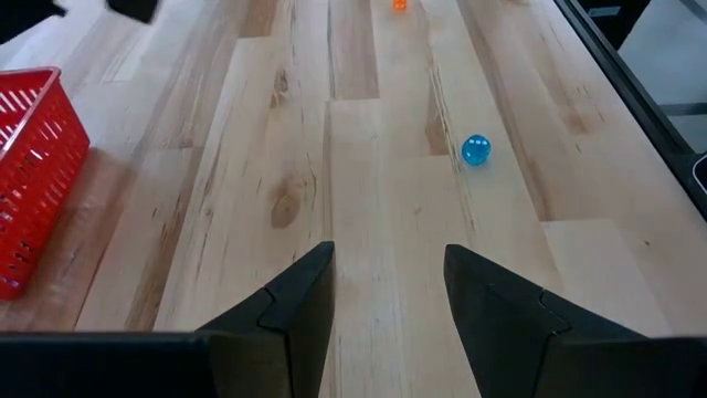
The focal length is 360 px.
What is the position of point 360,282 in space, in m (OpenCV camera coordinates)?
(0.002, 0.044, 0.199)

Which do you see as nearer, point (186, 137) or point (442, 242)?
point (442, 242)

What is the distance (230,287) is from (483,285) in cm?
16.1

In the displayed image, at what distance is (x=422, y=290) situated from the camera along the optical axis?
19.4 cm

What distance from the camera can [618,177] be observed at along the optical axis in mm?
231

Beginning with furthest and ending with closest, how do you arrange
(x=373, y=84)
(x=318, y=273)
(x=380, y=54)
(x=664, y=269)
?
(x=380, y=54)
(x=373, y=84)
(x=664, y=269)
(x=318, y=273)

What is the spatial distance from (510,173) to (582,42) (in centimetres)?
18.7

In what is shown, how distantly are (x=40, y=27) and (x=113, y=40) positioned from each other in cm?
10.0

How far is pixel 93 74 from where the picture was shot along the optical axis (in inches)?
12.94

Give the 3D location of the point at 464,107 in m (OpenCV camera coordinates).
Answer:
(0.084, -0.073, 0.277)

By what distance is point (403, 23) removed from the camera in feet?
1.158

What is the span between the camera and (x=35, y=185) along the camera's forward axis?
0.214 metres

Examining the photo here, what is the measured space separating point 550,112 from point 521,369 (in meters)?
0.256

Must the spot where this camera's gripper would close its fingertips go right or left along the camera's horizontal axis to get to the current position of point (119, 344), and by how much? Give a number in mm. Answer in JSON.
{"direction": "left", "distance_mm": 33}

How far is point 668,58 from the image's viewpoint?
154.7 centimetres

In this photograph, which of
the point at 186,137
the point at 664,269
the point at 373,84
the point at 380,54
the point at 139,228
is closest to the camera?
the point at 664,269

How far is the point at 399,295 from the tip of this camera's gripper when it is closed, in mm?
90

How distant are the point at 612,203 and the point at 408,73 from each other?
0.181 metres

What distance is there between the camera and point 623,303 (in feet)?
0.604

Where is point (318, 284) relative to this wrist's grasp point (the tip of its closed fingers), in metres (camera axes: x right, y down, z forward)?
(-0.019, 0.000, -0.028)

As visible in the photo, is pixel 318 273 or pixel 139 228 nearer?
pixel 318 273

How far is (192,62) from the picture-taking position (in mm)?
332

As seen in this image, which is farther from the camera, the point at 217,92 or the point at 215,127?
the point at 217,92

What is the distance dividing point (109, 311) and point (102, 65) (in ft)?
0.849

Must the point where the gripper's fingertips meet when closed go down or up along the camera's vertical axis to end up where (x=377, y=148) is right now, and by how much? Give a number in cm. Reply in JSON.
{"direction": "up", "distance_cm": 5.7}

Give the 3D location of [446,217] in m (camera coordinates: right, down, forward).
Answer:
(0.056, 0.009, 0.220)

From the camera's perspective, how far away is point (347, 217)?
0.224 m
